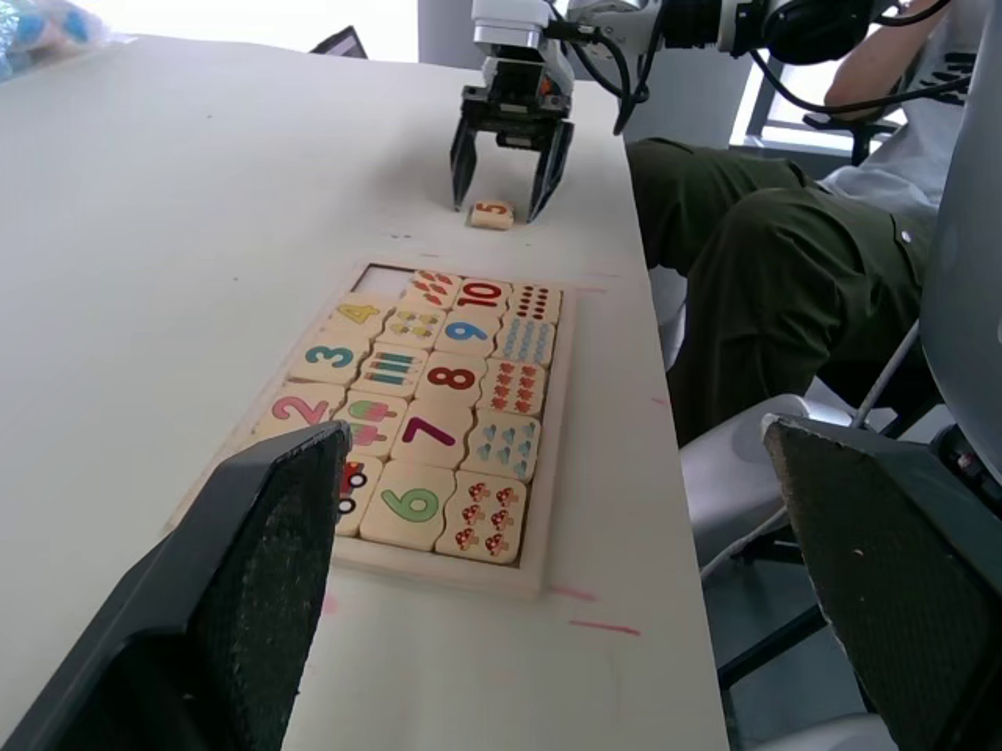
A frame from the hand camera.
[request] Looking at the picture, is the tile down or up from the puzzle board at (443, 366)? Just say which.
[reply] down
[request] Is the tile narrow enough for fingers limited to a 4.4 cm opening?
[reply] Yes
